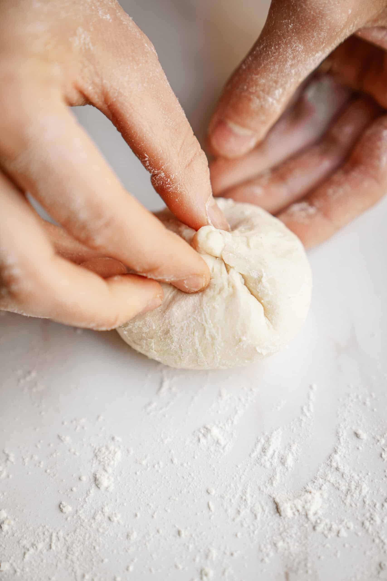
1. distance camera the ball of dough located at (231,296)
10.3 in
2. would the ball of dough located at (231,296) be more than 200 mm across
No
